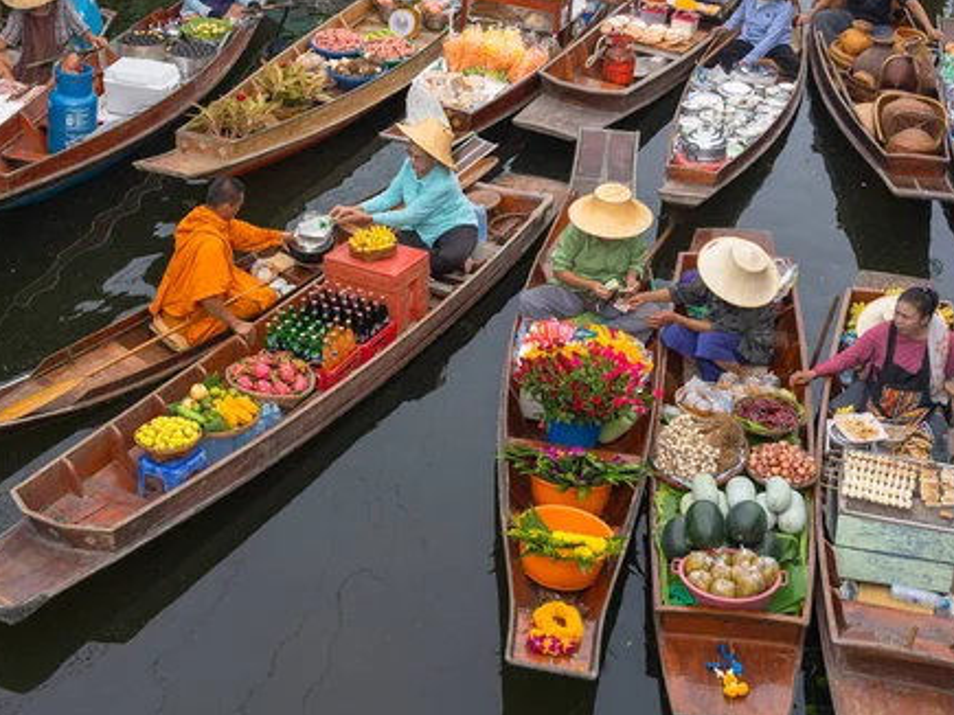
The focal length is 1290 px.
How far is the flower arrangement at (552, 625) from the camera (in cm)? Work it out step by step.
Opposite edges: (527, 631), (584, 631)
Real size ~ 27.1 cm
Size in pixels = 584 - 527 = 57 px
Distance = focal length * real size / size in pixels = 1290 * 27.1 / 57 = 613.3 cm
